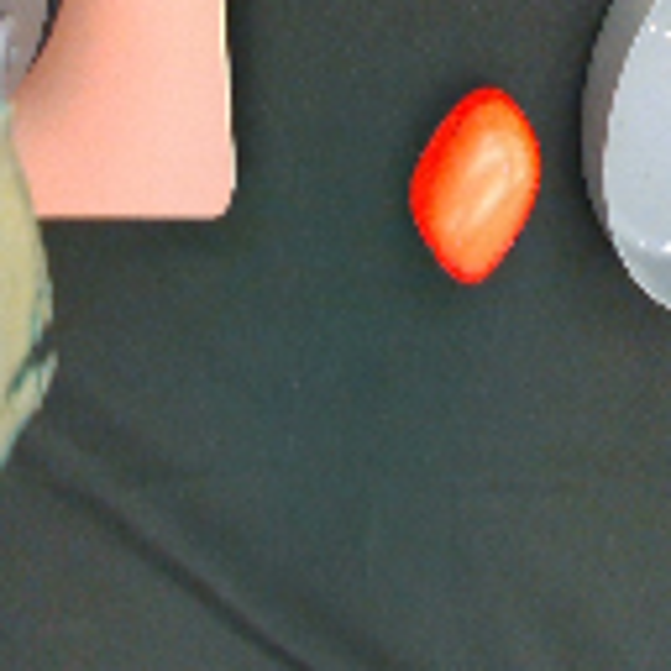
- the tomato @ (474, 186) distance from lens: 0.267 m.
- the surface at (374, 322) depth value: 0.323 m.
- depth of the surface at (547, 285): 0.322 m.
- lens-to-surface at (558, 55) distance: 0.288 m.
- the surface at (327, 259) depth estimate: 0.312 m.
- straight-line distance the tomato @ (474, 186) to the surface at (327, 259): 0.079 m.
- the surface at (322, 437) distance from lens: 0.342 m.
